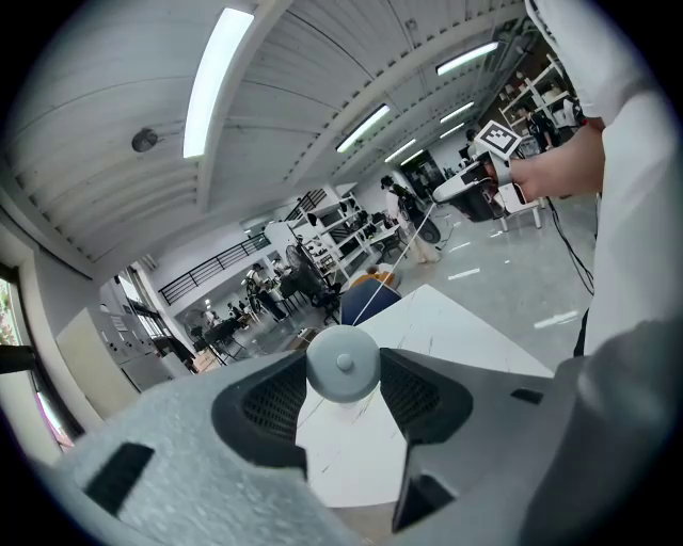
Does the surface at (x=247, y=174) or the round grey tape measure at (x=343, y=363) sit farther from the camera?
The surface at (x=247, y=174).
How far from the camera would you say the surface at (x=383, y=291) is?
1.0 m.
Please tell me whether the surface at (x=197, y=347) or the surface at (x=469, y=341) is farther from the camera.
The surface at (x=197, y=347).
